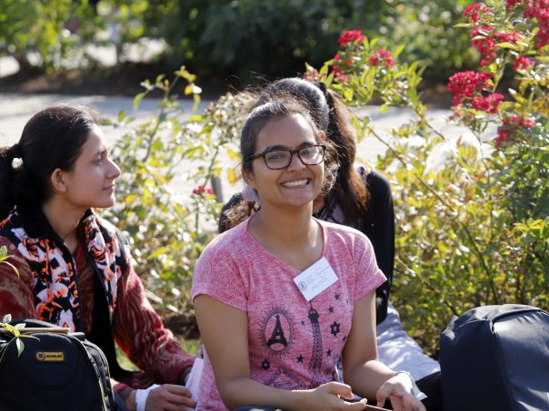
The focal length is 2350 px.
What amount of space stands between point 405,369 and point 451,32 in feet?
35.8

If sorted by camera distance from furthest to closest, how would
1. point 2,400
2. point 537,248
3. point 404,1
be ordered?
1. point 404,1
2. point 537,248
3. point 2,400

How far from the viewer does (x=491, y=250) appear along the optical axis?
8300 mm

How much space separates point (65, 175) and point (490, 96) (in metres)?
1.64

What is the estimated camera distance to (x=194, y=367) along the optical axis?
302 inches

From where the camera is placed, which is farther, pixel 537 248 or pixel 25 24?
pixel 25 24

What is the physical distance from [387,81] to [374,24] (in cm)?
950

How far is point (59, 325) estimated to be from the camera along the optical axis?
7.49 m

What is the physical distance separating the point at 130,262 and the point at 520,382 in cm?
193

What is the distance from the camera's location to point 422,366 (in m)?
7.64

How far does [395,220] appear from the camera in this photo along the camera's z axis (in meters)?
9.15

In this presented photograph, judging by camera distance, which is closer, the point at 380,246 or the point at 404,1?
the point at 380,246

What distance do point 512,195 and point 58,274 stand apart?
1.64 metres

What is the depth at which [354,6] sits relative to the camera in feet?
60.5

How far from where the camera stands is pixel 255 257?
6.76 m

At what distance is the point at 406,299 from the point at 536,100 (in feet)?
2.96

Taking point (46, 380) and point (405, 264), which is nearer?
point (46, 380)

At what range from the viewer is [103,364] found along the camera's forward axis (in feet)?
22.4

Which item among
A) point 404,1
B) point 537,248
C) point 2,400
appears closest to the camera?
point 2,400

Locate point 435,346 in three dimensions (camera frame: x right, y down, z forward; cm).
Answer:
(63, 55, 912)

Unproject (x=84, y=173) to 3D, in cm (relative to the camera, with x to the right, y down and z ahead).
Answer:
(-61, -10, 753)

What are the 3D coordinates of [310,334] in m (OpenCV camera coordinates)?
(0.10, 0.37, 6.75)

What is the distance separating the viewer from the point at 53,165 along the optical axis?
24.7 ft
